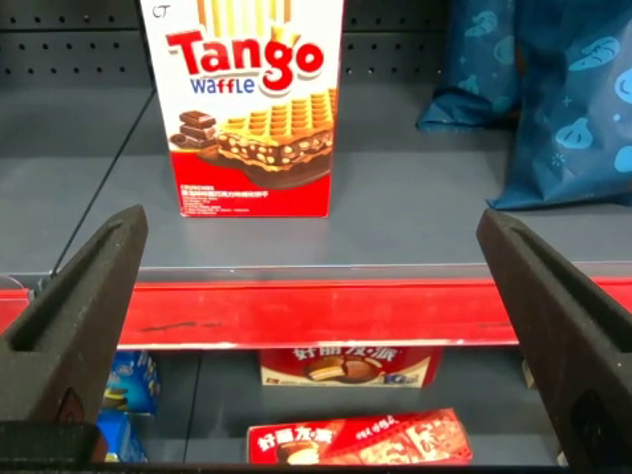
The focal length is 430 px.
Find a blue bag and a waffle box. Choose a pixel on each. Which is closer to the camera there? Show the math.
Blue bag: at (615, 121), depth ≈ 26.3 cm
Waffle box: at (243, 48), depth ≈ 23.7 cm
Comparison: 23.7 < 26.3
Closer: waffle box
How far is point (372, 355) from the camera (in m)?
0.614
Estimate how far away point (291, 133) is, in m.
0.275
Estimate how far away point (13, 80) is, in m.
0.485
